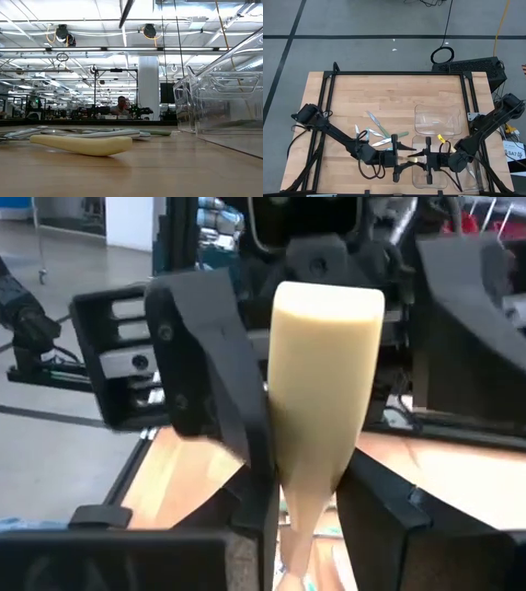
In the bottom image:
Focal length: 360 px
Given pixel (273, 275) and pixel (396, 451), the farther one from the lens is pixel (396, 451).
The Euclidean distance from pixel (313, 257) to pixel (138, 308) measures 7.5 cm.
The estimated depth of pixel (124, 253) from the camera is 550.6 cm.
The distance from pixel (396, 451) to pixel (134, 242) is 569.1 cm.
Judging by eye, pixel (313, 257) is 14.5 cm from the camera.
